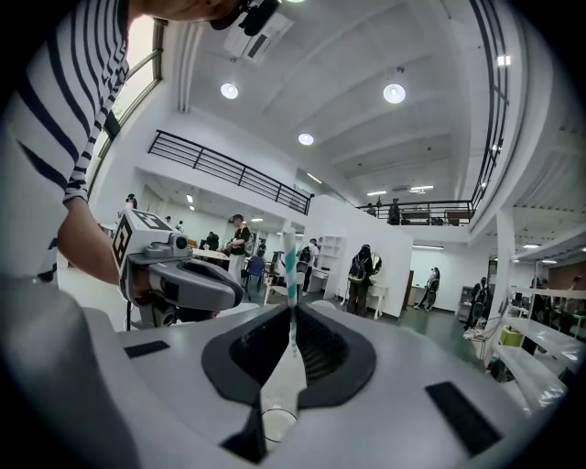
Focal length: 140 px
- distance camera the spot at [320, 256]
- The camera is 175.5 in from the spot at [320, 256].
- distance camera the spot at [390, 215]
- The camera is 173.6 in from the spot at [390, 215].
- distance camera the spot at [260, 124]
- The camera is 167.3 in from the spot at [260, 124].
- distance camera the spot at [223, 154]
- The camera is 149.5 in from the spot at [223, 154].
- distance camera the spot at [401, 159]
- The camera is 176.2 in from the spot at [401, 159].
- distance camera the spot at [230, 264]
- The camera is 92.9 in from the spot at [230, 264].
